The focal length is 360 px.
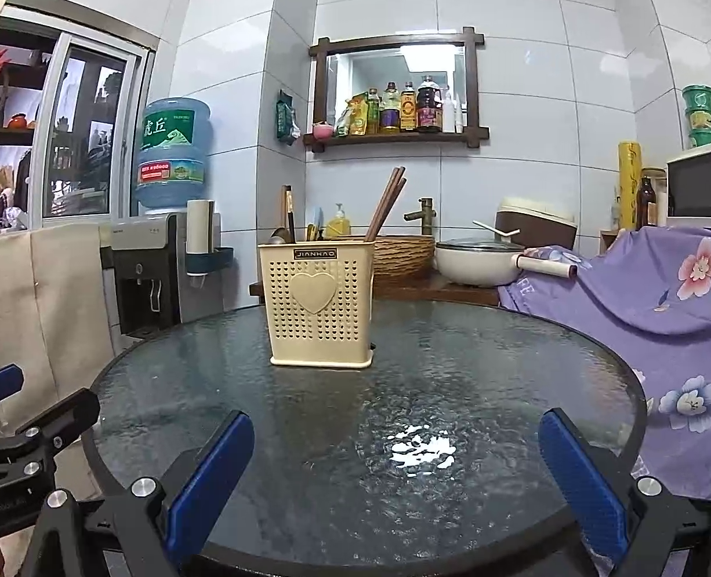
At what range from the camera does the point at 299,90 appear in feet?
4.587

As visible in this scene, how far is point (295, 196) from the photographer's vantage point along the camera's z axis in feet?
4.861

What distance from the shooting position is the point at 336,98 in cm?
146.6

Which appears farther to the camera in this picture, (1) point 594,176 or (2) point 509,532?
(1) point 594,176

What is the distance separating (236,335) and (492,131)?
1.264 meters

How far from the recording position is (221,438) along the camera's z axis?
97mm

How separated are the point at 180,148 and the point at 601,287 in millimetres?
1349

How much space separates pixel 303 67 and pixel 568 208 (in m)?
1.309

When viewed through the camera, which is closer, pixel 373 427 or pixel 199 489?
pixel 199 489

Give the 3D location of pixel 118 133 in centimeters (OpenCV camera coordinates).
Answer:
(-93.8, -60.7, 106.9)

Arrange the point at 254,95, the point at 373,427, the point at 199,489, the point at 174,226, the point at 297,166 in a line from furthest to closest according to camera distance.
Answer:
the point at 297,166, the point at 254,95, the point at 174,226, the point at 373,427, the point at 199,489

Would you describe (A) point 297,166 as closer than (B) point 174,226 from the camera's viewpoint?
No

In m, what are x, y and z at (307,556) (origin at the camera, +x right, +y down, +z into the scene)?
(-0.032, 0.151, 0.160)

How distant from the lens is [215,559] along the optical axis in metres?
0.147

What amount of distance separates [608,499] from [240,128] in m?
1.371

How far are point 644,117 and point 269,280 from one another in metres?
1.570

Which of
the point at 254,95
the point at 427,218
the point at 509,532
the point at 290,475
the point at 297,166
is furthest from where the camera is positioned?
the point at 297,166

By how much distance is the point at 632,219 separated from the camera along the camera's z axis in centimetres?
100.9

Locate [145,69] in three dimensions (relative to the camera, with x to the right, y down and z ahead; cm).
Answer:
(-89.8, -91.3, 109.1)

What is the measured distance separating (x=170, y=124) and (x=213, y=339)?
85.1 cm

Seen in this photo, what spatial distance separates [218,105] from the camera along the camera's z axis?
1182 millimetres

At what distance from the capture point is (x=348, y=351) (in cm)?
44.4

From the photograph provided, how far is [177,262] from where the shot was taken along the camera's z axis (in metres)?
1.034
